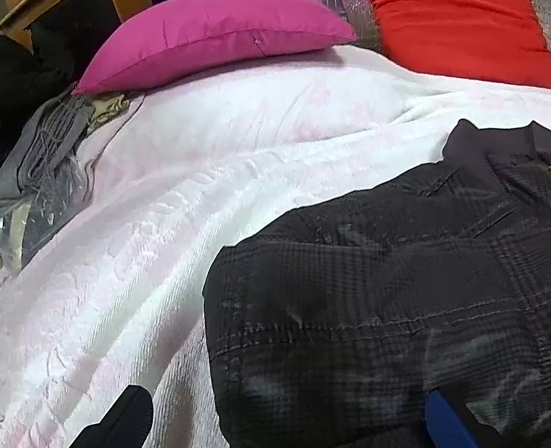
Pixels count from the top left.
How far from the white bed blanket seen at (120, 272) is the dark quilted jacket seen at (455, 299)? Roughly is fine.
255 millimeters
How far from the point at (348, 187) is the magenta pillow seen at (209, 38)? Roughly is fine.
282 millimeters
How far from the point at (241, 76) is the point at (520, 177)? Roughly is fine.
367 millimeters
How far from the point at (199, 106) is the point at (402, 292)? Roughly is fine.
399 millimeters
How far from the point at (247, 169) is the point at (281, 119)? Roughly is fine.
113 millimeters
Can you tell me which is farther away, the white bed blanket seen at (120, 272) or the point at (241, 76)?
The point at (241, 76)
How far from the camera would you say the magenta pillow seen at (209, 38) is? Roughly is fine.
396 millimeters
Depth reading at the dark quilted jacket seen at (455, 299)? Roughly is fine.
130 millimeters
